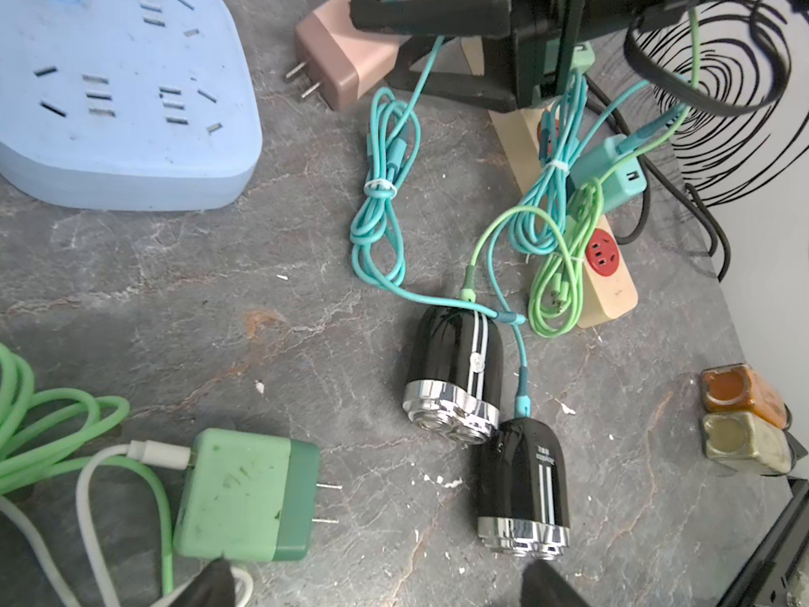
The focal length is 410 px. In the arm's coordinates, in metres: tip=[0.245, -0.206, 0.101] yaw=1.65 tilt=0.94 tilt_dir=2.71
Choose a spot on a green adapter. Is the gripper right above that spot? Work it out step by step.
Green adapter: at (246, 506)
Spot straight below the gripper: (275, 539)
Gap right in the image: about -0.011 m
Gap up in the image: about 0.011 m
Image right, in the arm's axes = (cos(yaw), sin(yaw)) = (cos(1.65), sin(1.65)) = (-0.079, 0.997)
Image up, in the arm's axes = (-sin(yaw), cos(yaw)) = (-0.997, -0.079)
Move = gap right * image right + gap up * image up = -0.011 * (-0.079, 0.997) + 0.011 * (-0.997, -0.079) = (-0.010, -0.012) m
Goal = tip + move = (0.245, -0.206) + (-0.010, -0.012) = (0.235, -0.218) m
Distance to move = sqrt((-0.010)^2 + (-0.012)^2) = 0.016 m
Lined up (within 0.02 m)? 0.016 < 0.02, so yes
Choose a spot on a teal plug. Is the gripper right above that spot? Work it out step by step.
Teal plug: at (620, 177)
Spot straight below the gripper: (275, 539)
Gap right in the image: about 0.203 m
Gap up in the image: about 0.199 m
Image right, in the arm's axes = (cos(yaw), sin(yaw)) = (cos(1.65), sin(1.65)) = (-0.079, 0.997)
Image up, in the arm's axes = (-sin(yaw), cos(yaw)) = (-0.997, -0.079)
Move = gap right * image right + gap up * image up = 0.203 * (-0.079, 0.997) + 0.199 * (-0.997, -0.079) = (-0.214, 0.187) m
Goal = tip + move = (0.245, -0.206) + (-0.214, 0.187) = (0.031, -0.019) m
Distance to move = sqrt((-0.214)^2 + 0.187^2) = 0.284 m
Lined up (within 0.02 m)? 0.284 >= 0.02, so no
